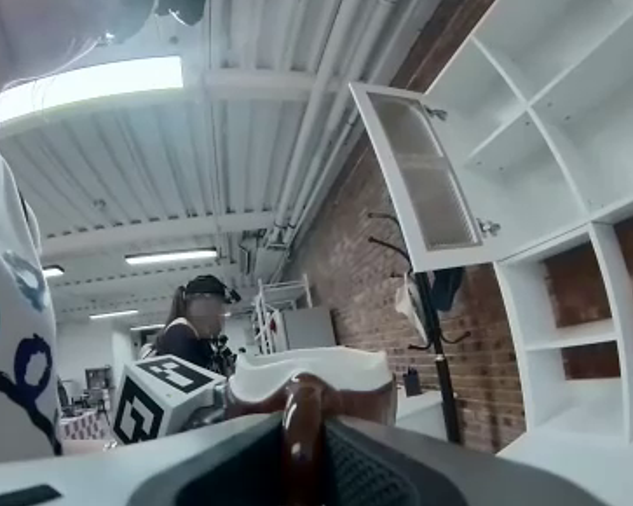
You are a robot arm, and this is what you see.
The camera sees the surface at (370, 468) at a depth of 7 cm.
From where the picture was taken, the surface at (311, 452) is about 9 cm away.
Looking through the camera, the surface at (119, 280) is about 380 cm away.
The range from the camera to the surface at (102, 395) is 371 cm.
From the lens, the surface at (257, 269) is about 441 cm away.
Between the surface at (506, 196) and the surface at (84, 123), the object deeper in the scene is the surface at (84, 123).
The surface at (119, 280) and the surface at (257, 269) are 242 cm apart.
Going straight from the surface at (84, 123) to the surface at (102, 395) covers 492 cm.
